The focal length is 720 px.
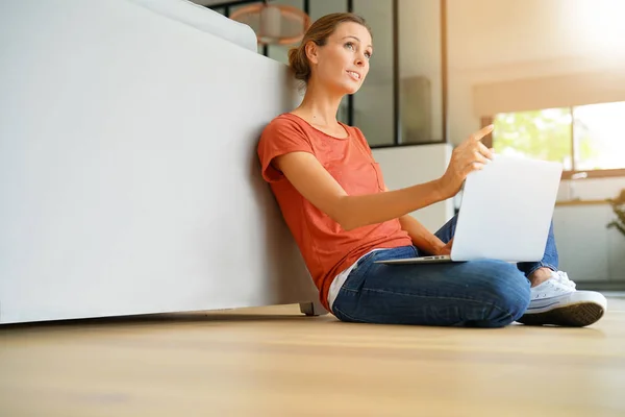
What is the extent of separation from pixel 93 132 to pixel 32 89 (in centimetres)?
15

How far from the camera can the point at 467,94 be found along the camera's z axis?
21.6ft

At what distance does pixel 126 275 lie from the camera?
1.56 metres

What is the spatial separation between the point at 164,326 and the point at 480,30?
4.90 meters

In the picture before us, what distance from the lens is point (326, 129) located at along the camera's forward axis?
1947 mm

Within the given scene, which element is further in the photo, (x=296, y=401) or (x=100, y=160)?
(x=100, y=160)

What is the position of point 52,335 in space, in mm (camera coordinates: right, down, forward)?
(-511, 249, 1415)

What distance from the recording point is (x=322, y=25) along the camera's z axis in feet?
6.59

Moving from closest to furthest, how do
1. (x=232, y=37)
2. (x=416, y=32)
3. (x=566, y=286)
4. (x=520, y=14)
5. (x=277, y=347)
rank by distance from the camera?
(x=277, y=347), (x=566, y=286), (x=232, y=37), (x=416, y=32), (x=520, y=14)

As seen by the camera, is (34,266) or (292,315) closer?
(34,266)

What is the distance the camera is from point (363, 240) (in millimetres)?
1798

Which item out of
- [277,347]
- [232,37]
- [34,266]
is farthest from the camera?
[232,37]

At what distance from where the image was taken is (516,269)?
1.61 metres

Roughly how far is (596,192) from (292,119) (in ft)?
13.1

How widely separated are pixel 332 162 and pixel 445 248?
37 centimetres

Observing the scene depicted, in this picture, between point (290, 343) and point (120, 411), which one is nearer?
point (120, 411)

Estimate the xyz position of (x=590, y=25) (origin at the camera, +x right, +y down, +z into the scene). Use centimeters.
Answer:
(224, -147, 580)

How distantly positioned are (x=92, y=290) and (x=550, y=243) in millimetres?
1129

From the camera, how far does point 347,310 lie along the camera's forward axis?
5.78 ft

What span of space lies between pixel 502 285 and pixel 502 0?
461 cm

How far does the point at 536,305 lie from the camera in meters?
1.67

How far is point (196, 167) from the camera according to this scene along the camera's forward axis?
1.74m

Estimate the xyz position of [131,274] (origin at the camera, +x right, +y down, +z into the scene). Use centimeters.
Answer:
(-39, 14, 157)
